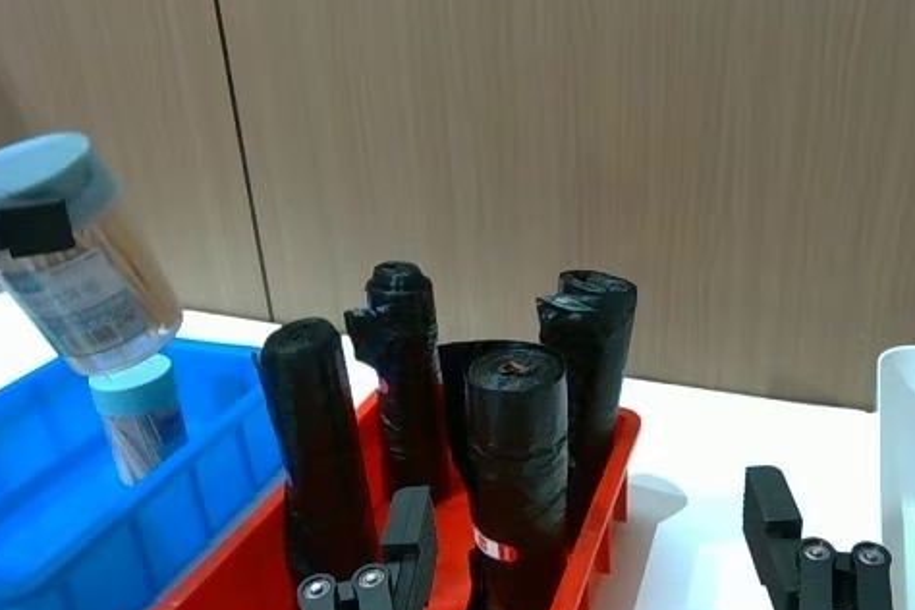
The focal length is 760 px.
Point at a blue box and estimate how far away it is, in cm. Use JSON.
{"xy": [66, 551], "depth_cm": 36.2}
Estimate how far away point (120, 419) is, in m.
0.486
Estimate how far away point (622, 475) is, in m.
0.420
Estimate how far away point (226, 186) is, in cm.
71.8
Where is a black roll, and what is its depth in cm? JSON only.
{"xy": [329, 516], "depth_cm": 38.4}
